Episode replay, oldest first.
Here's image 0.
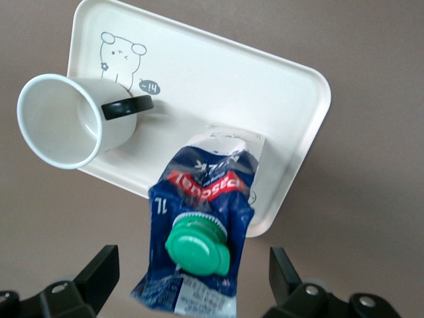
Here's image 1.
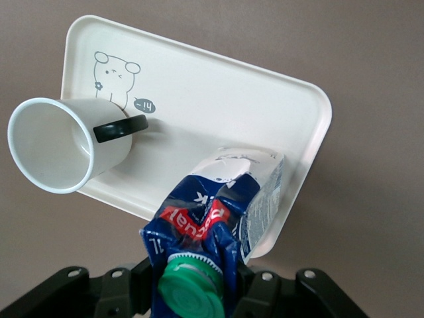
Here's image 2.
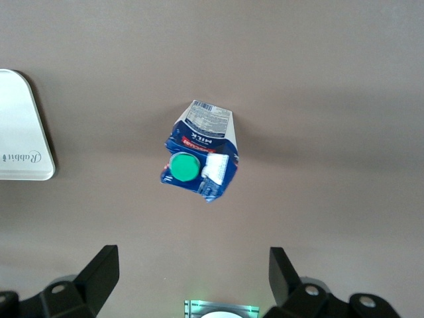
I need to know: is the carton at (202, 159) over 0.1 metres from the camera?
yes
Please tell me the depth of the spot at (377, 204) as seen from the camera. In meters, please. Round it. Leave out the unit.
0.50
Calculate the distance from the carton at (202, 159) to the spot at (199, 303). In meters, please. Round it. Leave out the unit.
0.54
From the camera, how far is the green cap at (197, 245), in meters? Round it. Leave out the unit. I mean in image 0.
0.13
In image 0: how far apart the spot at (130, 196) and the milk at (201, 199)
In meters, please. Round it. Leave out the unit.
0.24
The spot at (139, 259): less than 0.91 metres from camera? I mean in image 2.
yes
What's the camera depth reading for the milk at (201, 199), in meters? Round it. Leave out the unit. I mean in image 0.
0.15
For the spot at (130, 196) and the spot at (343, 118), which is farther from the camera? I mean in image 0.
spot at (130, 196)
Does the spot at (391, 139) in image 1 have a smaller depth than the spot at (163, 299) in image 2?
yes
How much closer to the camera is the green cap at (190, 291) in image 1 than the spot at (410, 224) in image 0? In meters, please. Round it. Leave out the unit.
0.19
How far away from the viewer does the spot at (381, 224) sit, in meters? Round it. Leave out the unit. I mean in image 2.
0.52
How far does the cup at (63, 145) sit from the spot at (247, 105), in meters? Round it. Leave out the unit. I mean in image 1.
0.22
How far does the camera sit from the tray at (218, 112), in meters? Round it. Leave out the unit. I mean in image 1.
0.29
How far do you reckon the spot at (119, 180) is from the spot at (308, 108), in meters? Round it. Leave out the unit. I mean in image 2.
0.39
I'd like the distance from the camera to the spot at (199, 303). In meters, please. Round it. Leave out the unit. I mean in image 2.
0.67
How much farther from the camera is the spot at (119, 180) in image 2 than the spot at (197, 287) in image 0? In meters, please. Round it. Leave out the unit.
0.38
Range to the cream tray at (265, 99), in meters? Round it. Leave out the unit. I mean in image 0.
0.29
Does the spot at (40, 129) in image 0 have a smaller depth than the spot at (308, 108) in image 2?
yes
